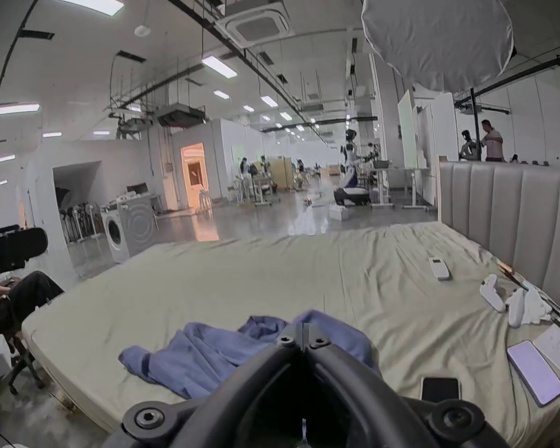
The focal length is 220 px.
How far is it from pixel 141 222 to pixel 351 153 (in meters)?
3.807

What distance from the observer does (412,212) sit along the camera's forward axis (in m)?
3.206

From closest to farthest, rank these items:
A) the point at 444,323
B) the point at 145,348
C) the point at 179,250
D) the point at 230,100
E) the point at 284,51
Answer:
1. the point at 444,323
2. the point at 145,348
3. the point at 179,250
4. the point at 284,51
5. the point at 230,100

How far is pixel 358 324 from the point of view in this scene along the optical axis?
472 millimetres

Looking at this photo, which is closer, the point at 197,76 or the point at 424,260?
the point at 424,260

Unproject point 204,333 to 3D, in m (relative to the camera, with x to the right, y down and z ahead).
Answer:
(-0.197, 0.276, 0.509)

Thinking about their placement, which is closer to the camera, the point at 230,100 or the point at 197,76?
the point at 197,76

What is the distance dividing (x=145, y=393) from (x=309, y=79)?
27.607ft

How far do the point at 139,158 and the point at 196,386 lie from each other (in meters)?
8.721

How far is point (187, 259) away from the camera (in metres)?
1.104

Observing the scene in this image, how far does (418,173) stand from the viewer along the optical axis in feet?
12.437

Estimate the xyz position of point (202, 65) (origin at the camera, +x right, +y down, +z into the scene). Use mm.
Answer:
(-1977, -3829, 4386)

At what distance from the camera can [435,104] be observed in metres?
2.451

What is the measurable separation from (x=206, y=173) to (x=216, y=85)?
3088 mm

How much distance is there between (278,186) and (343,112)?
343.3 cm

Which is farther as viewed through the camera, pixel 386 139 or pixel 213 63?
pixel 386 139

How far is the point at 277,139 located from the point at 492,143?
623.7cm

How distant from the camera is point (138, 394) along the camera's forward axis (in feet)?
1.020

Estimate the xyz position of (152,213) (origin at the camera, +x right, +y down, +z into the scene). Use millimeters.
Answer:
(-1818, -151, 2876)

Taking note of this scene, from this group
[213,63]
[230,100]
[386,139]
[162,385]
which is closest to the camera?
[162,385]

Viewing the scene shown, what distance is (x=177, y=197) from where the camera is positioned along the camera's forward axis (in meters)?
7.666

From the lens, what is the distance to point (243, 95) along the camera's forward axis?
7.036 m

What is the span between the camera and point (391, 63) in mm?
1013
